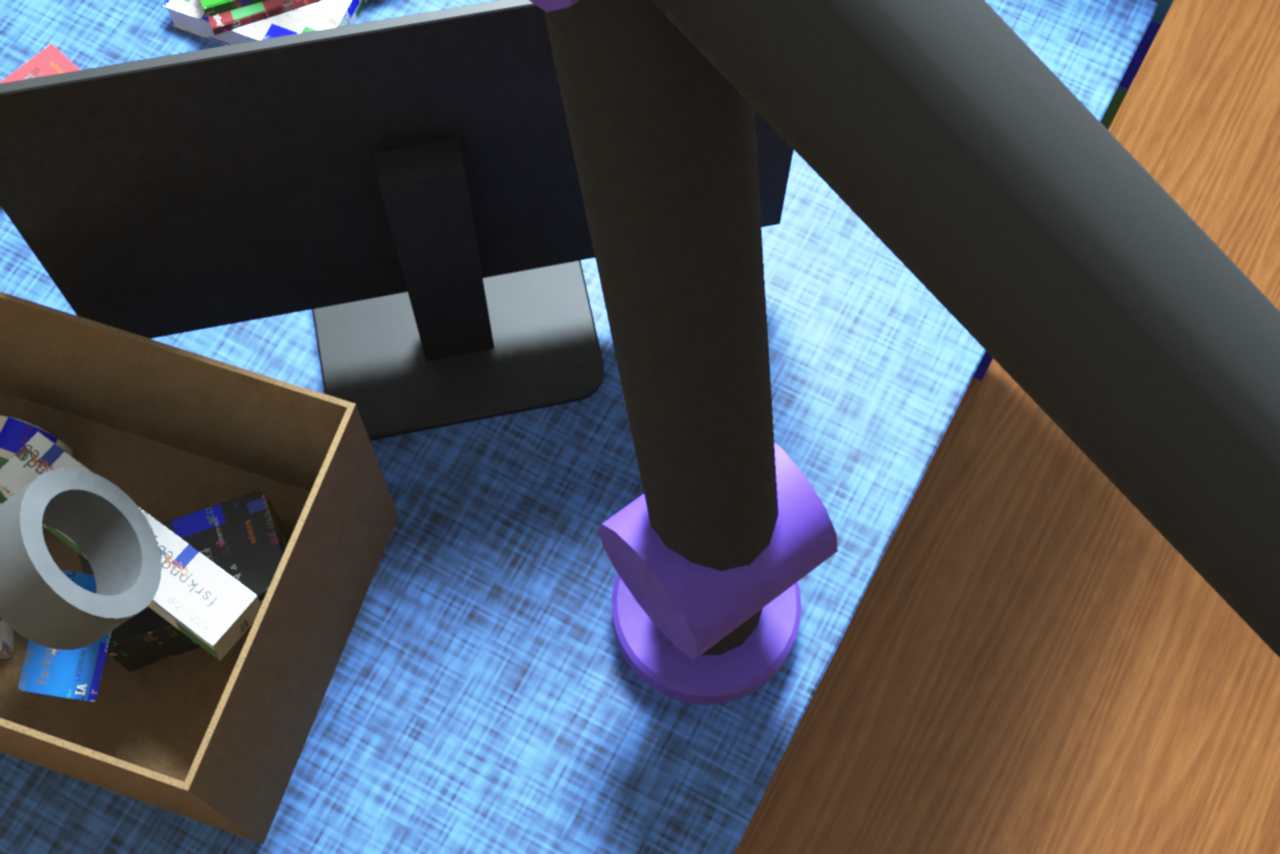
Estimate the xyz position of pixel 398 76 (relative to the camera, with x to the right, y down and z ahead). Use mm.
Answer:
(-146, -211, 988)

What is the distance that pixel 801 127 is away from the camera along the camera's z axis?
1.825ft

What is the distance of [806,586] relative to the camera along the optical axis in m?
1.240

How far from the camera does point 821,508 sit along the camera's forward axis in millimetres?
1032

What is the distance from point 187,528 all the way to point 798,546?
1.475ft

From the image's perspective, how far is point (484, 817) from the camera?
1173 mm

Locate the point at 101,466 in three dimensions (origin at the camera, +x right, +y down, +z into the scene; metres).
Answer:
(-0.417, 0.031, 1.267)

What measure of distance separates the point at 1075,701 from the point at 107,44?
4.443 ft

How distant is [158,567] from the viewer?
1087 millimetres

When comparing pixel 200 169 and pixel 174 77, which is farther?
pixel 200 169

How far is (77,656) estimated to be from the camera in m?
1.141

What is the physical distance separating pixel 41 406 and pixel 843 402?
2.070ft

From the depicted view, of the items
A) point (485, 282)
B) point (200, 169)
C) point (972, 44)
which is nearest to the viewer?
point (972, 44)

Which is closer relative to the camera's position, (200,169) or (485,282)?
(200,169)

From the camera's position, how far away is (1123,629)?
6.789 feet

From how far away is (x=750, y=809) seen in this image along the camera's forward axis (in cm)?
117.7

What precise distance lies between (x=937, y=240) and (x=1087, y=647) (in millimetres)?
1616

